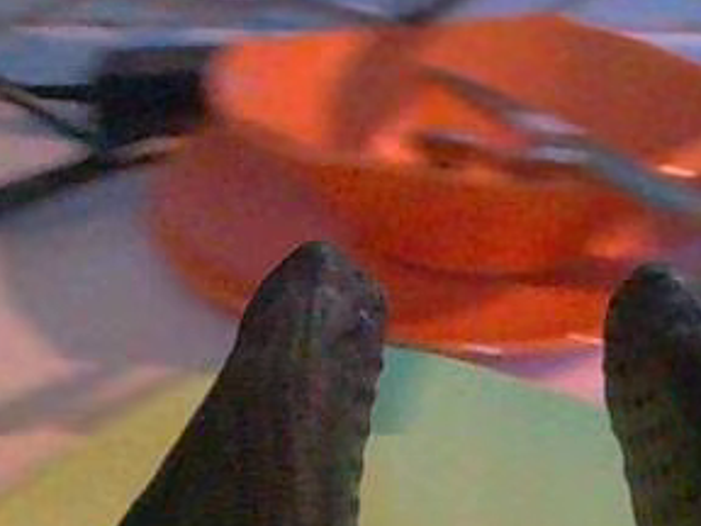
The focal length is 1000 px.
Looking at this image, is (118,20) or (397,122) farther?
(118,20)

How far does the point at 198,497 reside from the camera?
2.68 inches

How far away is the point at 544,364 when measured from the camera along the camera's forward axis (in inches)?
11.48

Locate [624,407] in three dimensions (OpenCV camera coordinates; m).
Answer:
(0.026, 0.014, 0.092)

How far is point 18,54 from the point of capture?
50.9 centimetres

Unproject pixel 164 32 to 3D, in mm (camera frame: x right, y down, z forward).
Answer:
(-95, -117, 504)

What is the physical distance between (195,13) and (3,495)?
32.6cm

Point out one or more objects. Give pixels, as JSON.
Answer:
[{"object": "orange bowl", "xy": [497, 159]}]

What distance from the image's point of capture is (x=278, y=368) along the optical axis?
0.078m

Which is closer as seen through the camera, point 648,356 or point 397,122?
point 648,356

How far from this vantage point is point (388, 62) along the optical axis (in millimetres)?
401

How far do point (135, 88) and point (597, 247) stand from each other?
0.235 m

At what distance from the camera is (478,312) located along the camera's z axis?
30.4cm

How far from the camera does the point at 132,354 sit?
30.1 centimetres

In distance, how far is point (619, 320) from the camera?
0.095m

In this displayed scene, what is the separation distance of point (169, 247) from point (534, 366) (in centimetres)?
13.3

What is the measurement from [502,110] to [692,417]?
0.252 metres

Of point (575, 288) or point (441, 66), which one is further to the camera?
point (441, 66)
